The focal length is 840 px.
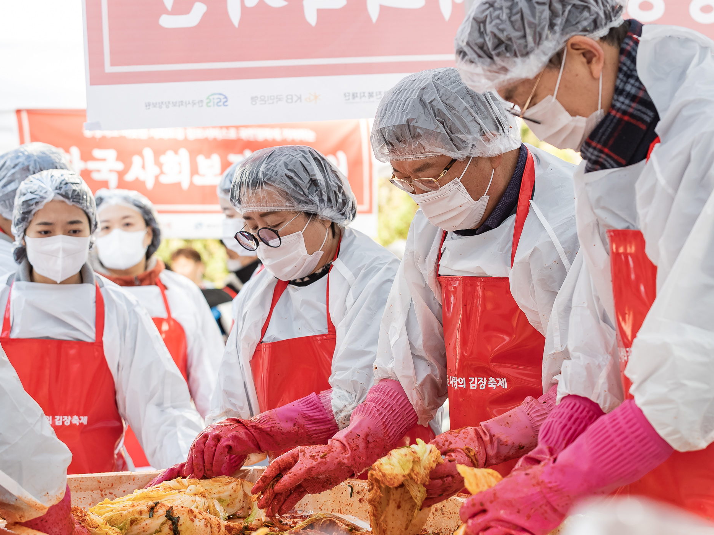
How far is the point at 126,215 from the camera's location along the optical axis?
531cm

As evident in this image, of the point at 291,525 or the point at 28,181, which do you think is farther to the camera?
the point at 28,181

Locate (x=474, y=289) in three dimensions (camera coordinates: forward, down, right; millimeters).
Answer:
(2523, 66, 351)

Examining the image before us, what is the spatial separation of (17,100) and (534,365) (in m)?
4.39

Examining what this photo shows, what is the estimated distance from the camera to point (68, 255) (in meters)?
3.76

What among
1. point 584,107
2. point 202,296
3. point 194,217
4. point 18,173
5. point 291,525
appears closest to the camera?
point 584,107

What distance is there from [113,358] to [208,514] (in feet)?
4.88

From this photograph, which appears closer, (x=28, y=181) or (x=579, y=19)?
(x=579, y=19)

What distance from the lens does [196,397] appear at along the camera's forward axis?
190 inches

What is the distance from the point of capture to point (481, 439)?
7.21 ft

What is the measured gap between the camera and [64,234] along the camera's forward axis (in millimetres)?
3762

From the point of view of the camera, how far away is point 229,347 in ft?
11.2

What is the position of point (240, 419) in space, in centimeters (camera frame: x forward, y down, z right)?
(287, 52, -40)

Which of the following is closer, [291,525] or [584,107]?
[584,107]

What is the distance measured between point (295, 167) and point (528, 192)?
0.97 m

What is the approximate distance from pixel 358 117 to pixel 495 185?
47.7 inches

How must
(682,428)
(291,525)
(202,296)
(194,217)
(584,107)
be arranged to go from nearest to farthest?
(682,428) < (584,107) < (291,525) < (202,296) < (194,217)

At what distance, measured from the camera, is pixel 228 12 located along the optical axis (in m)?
3.62

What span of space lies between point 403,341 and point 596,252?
826 millimetres

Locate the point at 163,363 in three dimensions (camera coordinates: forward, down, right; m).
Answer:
(3.70, 0.43, -0.85)

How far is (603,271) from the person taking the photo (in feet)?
6.53

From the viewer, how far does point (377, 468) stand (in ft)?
6.79

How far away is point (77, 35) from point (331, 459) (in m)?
4.26
